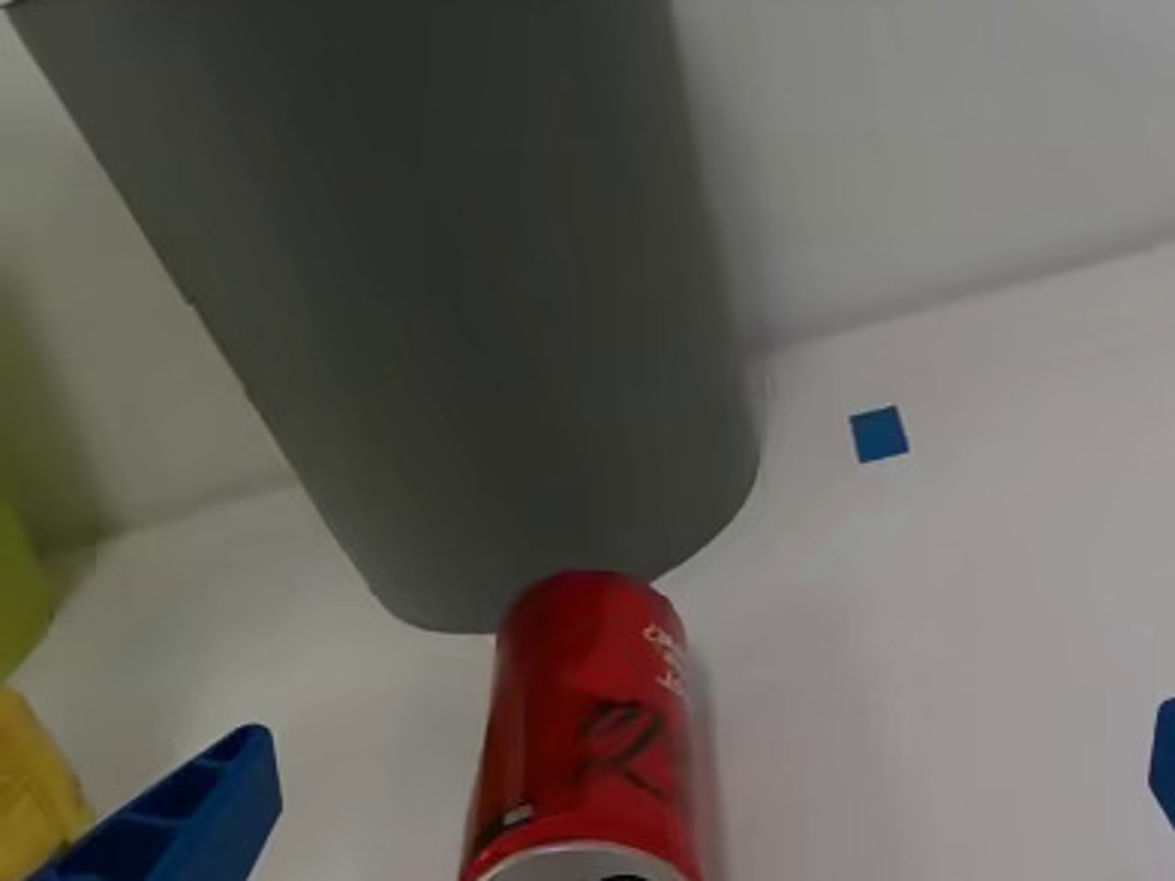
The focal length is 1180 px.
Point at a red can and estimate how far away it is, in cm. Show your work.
Pixel: (578, 873)
Endpoints: (473, 801), (689, 801)
Size in the image = 689 − 473 = 216 px
True size ≈ 4.7 cm
Depth = focal length × true size ÷ size in the image = 1180 × 4.7 ÷ 216 = 25.7 cm
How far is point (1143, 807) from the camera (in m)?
0.265
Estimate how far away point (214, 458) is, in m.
0.559
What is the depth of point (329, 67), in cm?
30.0
